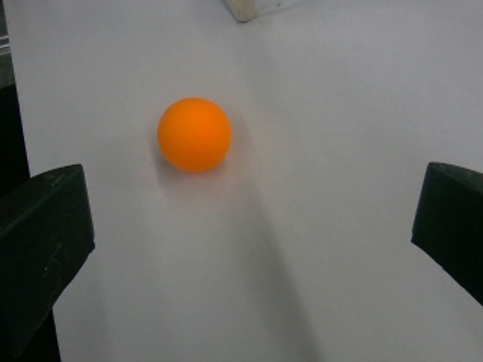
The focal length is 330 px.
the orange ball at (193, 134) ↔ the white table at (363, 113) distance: 11cm
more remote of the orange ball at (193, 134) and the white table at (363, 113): the white table
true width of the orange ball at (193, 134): 4cm
